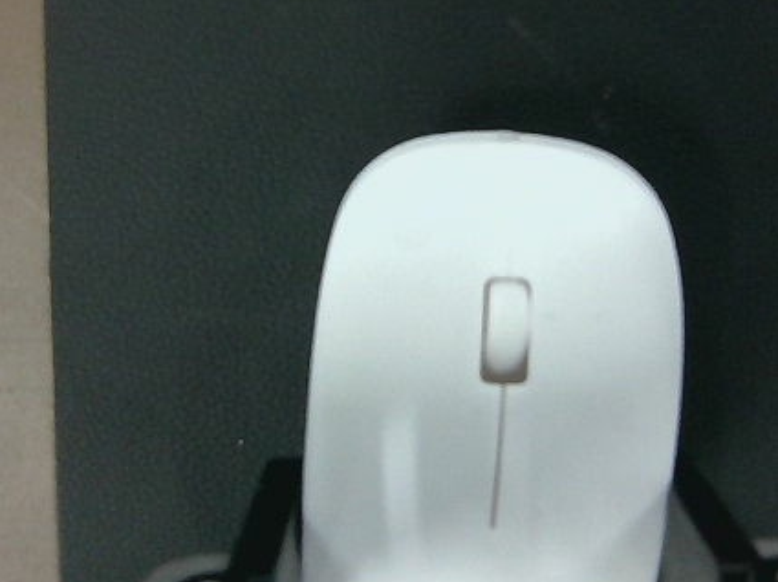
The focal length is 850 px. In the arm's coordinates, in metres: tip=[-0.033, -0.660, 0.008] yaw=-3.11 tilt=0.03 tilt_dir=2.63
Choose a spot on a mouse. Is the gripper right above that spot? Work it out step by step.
Mouse: pixel (498, 363)
Where the gripper would land: (474, 500)
Gap right in the picture ≈ 0.001 m
Gap up in the picture ≈ 0.036 m
Picture right, in the arm's axes = (cos(yaw), sin(yaw)) = (cos(-3.11), sin(-3.11)) = (-1.000, -0.032)
Picture up, in the arm's axes = (-sin(yaw), cos(yaw)) = (0.032, -1.000)
Move = gap right · picture right + gap up · picture up = 0.001 · (-1.000, -0.032) + 0.036 · (0.032, -1.000) = (0.000, -0.036) m
Goal = tip + move = (-0.033, -0.660) + (0.000, -0.036) = (-0.033, -0.696) m
Distance to move = √(0.000² + (-0.036)²) = 0.036 m
Lined up (within 0.02 m)? 0.036 ≥ 0.02, so no
